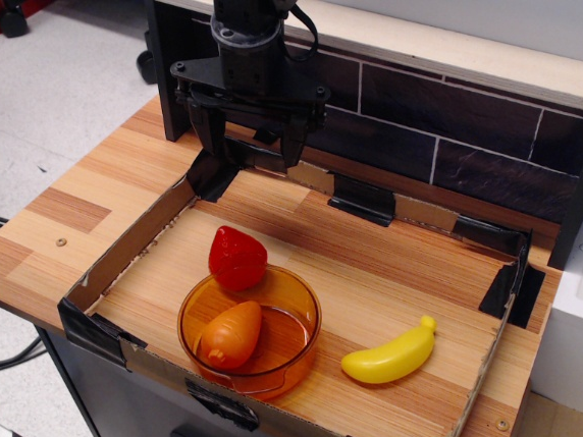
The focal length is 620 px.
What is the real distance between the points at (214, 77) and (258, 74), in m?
0.038
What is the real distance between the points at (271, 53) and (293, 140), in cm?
6.0
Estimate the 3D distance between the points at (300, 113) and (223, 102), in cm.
5.2
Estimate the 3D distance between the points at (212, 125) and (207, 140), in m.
0.011
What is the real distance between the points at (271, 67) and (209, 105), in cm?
5.5
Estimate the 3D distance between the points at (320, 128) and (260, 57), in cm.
6.9
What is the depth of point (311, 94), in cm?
39.1
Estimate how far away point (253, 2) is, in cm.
32.5
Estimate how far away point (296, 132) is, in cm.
40.4
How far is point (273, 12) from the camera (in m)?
0.333
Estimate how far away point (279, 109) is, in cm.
40.7
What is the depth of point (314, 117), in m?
0.405
